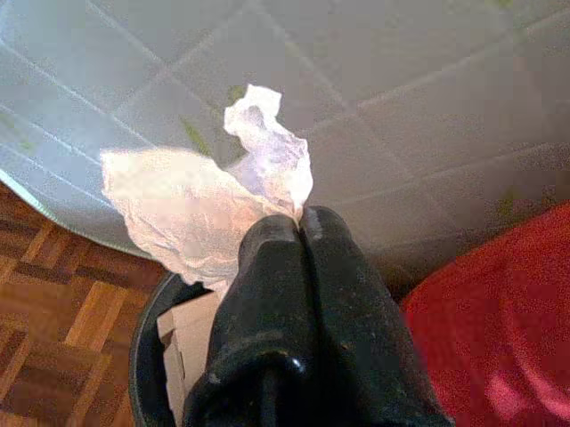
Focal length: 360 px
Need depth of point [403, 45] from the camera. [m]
0.229 m
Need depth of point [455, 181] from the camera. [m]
0.333 m
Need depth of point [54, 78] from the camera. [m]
0.330 m
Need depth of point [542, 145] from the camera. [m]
0.275 m
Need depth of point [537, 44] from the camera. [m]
0.211 m
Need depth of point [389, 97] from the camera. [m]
0.266 m
